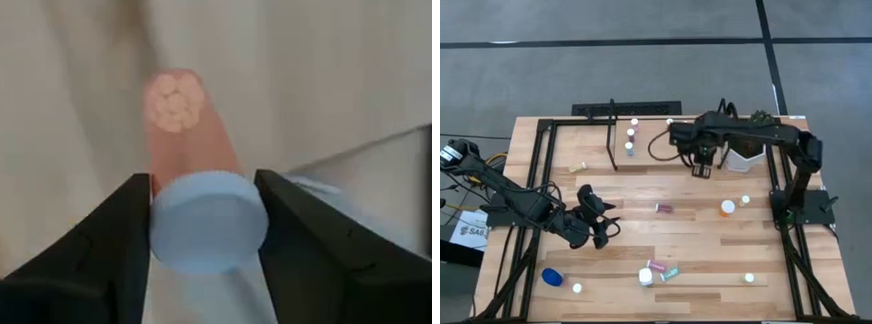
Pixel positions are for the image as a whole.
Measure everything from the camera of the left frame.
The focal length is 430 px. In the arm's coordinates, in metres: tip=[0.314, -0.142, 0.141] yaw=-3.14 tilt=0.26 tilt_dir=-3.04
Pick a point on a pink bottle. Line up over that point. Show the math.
Pink bottle: at (177, 129)
Spot straight below the gripper: (197, 190)
Gap right in the picture ≈ -0.004 m
Gap up in the picture ≈ 0.014 m
Picture right, in the arm's axes = (cos(yaw), sin(yaw)) = (cos(-3.14), sin(-3.14)) = (-1.000, -0.002)
Picture up, in the arm's axes = (-sin(yaw), cos(yaw)) = (0.002, -1.000)
Move = gap right × picture right + gap up × picture up = -0.004 × (-1.000, -0.002) + 0.014 × (0.002, -1.000) = (0.004, -0.014) m
Goal = tip + move = (0.314, -0.142) + (0.004, -0.014) = (0.318, -0.156) m
Distance to move = √(0.004² + (-0.014)²) = 0.015 m
Already lined up (within 0.02 m)? 0.015 < 0.02, so yes
